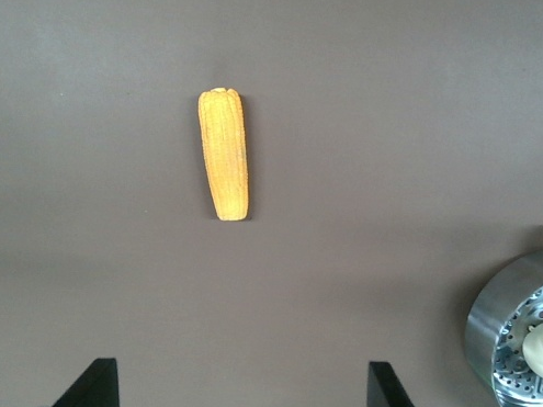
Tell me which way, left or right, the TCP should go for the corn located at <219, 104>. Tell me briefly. Left.
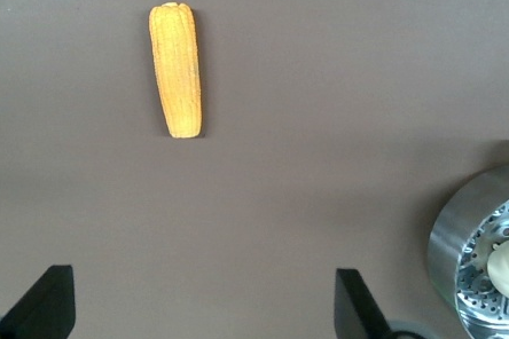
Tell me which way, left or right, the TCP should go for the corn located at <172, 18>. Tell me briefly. Left.
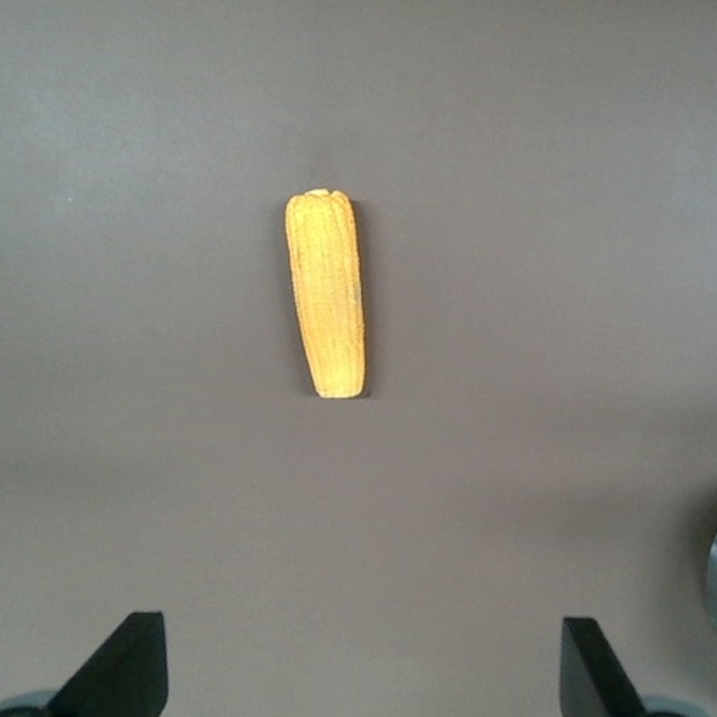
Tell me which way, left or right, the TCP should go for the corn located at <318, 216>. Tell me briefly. Left.
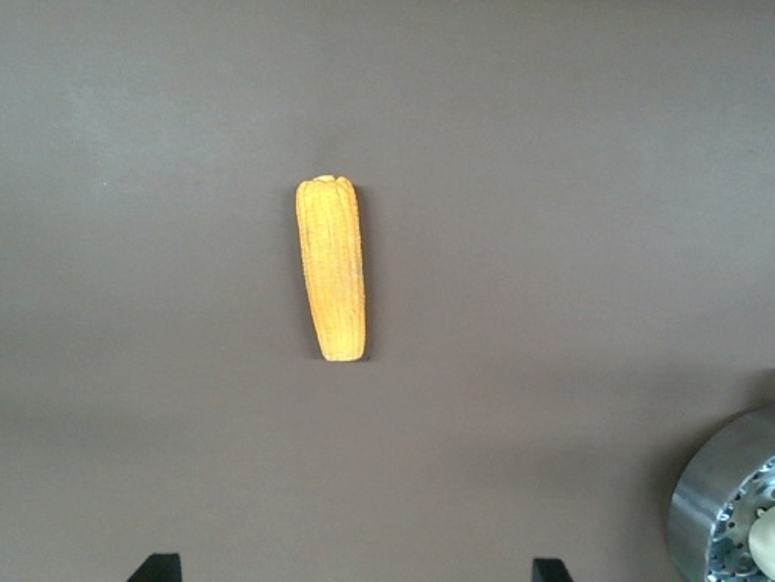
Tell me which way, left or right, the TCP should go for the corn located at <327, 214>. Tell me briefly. Left.
